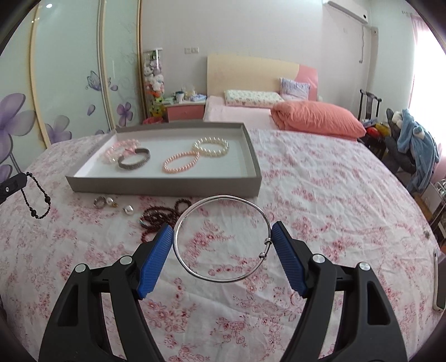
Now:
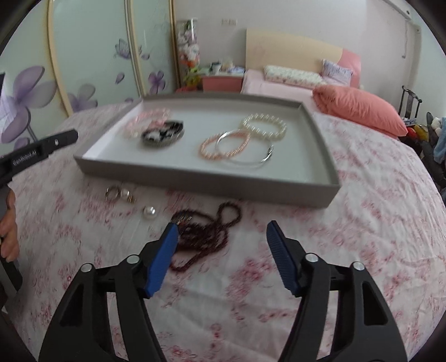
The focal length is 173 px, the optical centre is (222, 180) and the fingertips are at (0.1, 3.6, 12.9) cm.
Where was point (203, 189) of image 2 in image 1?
[164, 191]
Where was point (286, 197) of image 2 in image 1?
[222, 190]
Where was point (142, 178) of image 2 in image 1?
[120, 191]
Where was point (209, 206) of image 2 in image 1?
[169, 202]
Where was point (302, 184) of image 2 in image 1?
[234, 179]
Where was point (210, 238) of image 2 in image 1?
[169, 222]
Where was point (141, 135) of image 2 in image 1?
[117, 160]
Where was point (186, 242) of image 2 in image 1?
[154, 227]
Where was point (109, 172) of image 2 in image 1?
[95, 188]
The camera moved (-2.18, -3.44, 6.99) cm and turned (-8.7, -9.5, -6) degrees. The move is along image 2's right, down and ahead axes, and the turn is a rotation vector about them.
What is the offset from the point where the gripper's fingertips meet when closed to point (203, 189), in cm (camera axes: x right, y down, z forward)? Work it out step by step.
Match in image 1: (164, 191)
Lens distortion: small
Corrected for the turn = (164, 191) rotated by (8.7, 9.5, 6) degrees = (195, 160)
Shift in y = 160 − 189 = -29 px
Pixels from centre = 160 − 180 = -20 px
Depth = (focal length × move down − pixels from centre × move ahead) ÷ shift = (173 × (-3.44) − (-20) × 6.99) ÷ (-29) = (-595.12 − (-139.8)) ÷ (-29) = -455.32 ÷ (-29) = 15.7 cm
Right of the camera = (x − centre x) × depth ÷ focal length = (203 − 222) × 15.7 ÷ 173 = -1.7 cm
Down from the camera = (y − centre y) × depth ÷ focal length = (189 − 180) × 15.7 ÷ 173 = 0.8 cm
Offset = (right, down, depth) − fingertips = (-1.7, 0.8, 15.7) − (0.1, 3.6, 12.9) = (-1.8, -2.8, 2.8) cm
Is that point where the fingertips would close? no
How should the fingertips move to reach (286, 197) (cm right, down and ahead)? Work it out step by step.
Match in image 1: (222, 190)
Lens distortion: too large to triangulate
Estimated depth ≈ 14.9 cm
Right of the camera ≈ 5.9 cm
Down from the camera ≈ 1.5 cm
Offset = (right, down, depth) − fingertips = (5.9, 1.5, 14.9) − (0.1, 3.6, 12.9) = (5.8, -2.1, 2.0) cm
Is that point where the fingertips would close? no
